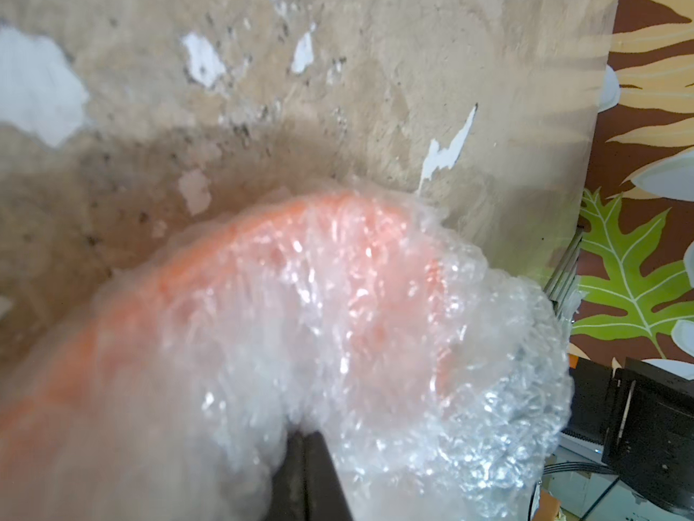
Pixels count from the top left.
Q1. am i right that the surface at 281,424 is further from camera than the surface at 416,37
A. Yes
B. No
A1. B

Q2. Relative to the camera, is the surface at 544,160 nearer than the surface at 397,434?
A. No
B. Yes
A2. A

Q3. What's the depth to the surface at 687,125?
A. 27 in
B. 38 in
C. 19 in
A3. C

